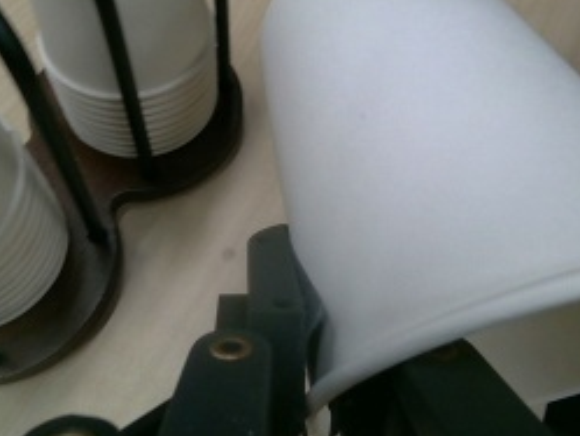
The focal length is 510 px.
Looking through the camera, pixel column 159, row 201 is about 24 cm away.
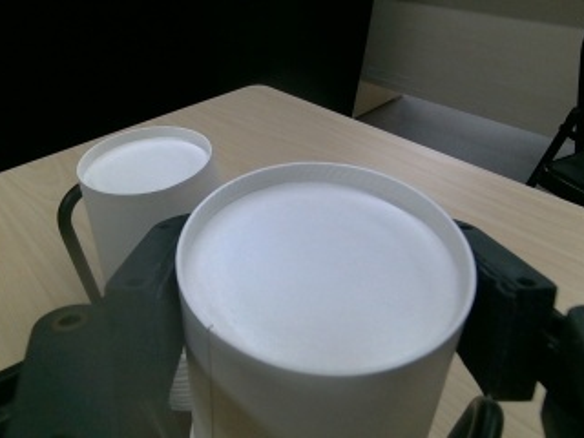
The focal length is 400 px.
Looking through the camera, pixel column 493, row 336 is about 8 cm away.
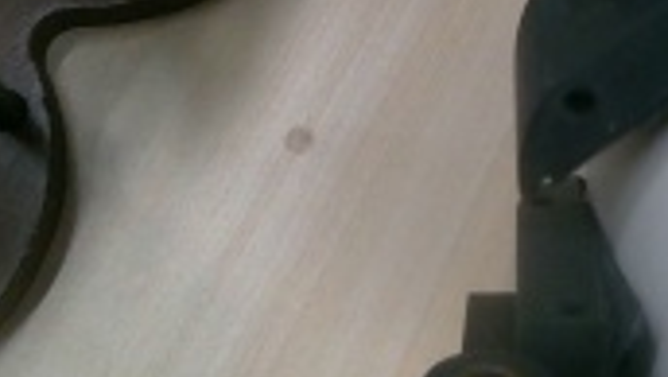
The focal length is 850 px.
Looking through the camera, pixel column 48, row 5 is about 19 cm away.
